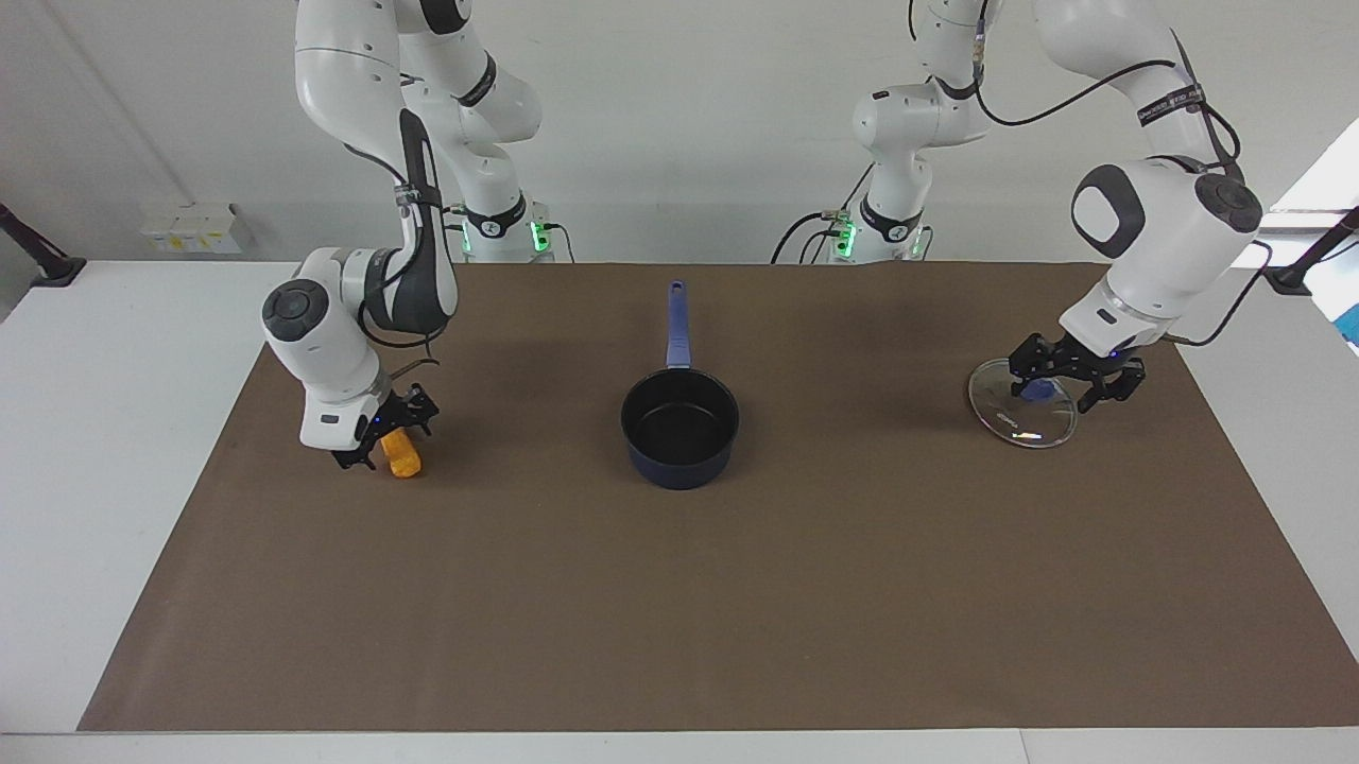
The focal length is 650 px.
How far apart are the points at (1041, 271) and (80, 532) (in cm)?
161.6
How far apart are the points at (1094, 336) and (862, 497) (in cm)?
37.5
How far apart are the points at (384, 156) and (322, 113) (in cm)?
7.7
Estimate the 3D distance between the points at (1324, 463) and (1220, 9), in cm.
111.7
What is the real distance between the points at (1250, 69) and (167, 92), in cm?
266.9
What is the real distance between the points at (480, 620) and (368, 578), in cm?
16.9
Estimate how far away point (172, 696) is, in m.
0.790
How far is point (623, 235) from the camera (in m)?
2.023
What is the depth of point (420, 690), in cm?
79.7
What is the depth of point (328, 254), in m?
0.759
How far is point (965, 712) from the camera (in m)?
0.787
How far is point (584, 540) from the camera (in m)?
0.916
